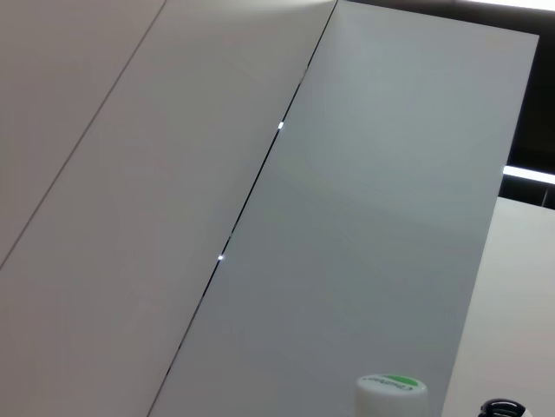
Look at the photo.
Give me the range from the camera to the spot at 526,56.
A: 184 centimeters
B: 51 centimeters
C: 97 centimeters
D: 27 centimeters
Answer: C: 97 centimeters
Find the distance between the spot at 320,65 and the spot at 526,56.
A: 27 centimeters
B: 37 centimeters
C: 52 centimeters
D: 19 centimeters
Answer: B: 37 centimeters
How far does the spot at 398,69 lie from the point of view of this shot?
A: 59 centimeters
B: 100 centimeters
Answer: B: 100 centimeters
